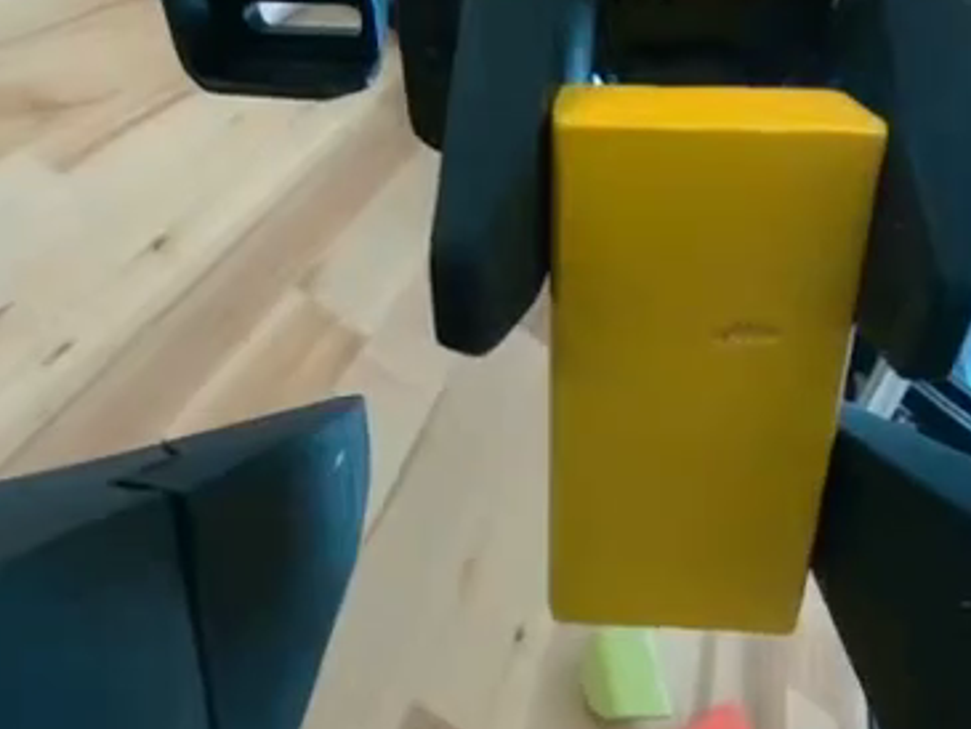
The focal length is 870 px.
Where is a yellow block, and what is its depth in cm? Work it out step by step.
Position in the image: (719, 352)
Edges: (551, 355), (846, 363)
Span in pixels = sqrt((846 - 551)**2 + (363 - 355)**2) = 295 px
Actual span ~ 2.9 cm
Distance = focal length * actual span / span in pixels = 870 * 2.9 / 295 = 8.6 cm
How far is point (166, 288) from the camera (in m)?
0.38
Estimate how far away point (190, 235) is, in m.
0.40
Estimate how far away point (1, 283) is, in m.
0.33
